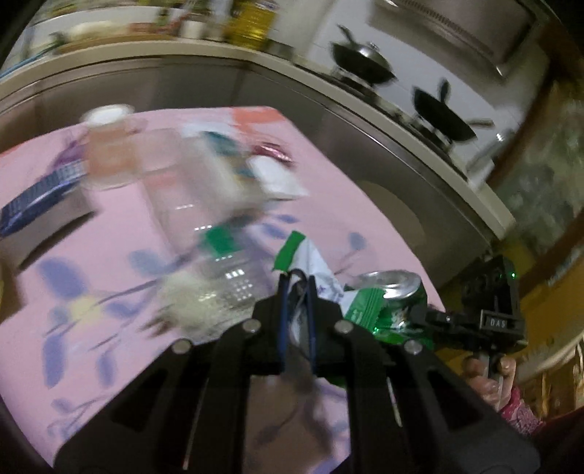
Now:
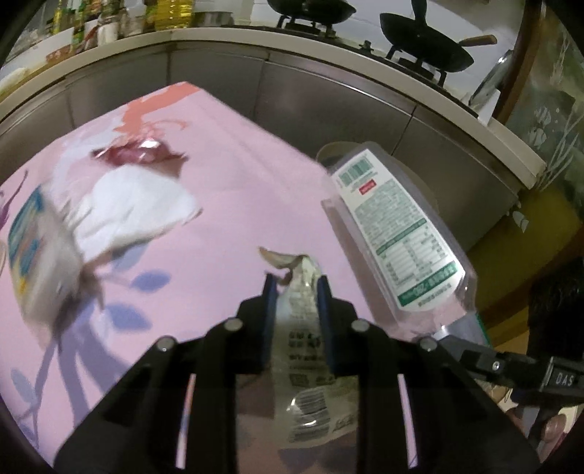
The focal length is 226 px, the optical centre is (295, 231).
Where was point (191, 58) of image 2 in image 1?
[263, 83]
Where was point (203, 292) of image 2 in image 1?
[314, 230]
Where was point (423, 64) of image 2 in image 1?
[437, 133]
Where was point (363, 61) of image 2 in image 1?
[391, 125]
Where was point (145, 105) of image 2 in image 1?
[249, 116]
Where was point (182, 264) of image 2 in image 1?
[303, 216]
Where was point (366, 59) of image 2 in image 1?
[394, 125]
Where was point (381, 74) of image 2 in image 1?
[403, 138]
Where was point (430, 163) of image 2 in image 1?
[426, 210]
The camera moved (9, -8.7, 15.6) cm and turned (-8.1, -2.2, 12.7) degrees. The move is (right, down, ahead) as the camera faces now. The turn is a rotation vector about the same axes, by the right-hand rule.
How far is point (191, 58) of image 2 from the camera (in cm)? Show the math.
In image 1: (263, 83)
Lens distortion: too large to triangulate
Estimated depth ≈ 48.8 cm
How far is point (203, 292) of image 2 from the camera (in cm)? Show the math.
In image 1: (314, 230)
Lens distortion: too large to triangulate
Estimated depth ≈ 13.4 cm
